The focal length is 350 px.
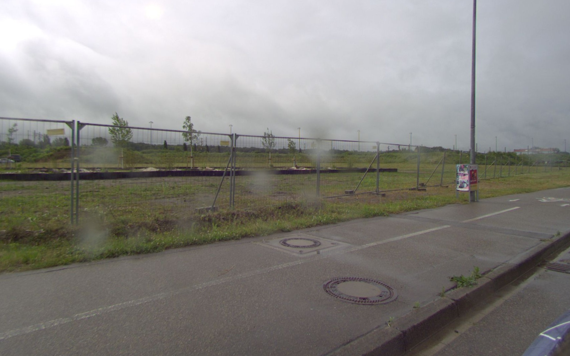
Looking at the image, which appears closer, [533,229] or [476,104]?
[533,229]

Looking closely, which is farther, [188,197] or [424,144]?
[424,144]

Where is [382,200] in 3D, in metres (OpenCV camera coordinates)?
(3.08, 0.68, 11.35)

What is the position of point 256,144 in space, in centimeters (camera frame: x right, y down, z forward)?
(-74, -80, 882)

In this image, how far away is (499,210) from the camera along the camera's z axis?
992 centimetres

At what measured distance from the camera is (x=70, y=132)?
589 cm

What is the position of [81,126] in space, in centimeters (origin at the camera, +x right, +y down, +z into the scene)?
(-355, -86, 593)

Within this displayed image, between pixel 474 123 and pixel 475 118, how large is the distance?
0.16 m

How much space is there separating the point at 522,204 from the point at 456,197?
1.89 meters

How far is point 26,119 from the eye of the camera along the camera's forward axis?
18.5ft

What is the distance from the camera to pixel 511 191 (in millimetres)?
15560

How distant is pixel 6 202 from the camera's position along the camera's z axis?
10575mm

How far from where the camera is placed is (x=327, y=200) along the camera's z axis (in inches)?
415

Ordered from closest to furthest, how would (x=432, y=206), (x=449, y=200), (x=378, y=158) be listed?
1. (x=432, y=206)
2. (x=449, y=200)
3. (x=378, y=158)

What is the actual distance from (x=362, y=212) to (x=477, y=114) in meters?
6.56

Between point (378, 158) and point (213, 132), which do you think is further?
point (378, 158)

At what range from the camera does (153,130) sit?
678 centimetres

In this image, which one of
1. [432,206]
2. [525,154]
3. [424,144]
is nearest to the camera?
[432,206]

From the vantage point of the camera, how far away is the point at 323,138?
11193 mm

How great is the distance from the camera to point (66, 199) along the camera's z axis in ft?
40.0

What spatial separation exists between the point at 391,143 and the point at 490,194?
4.02 metres

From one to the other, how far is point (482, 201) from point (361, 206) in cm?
521

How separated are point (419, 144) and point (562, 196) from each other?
5505 millimetres
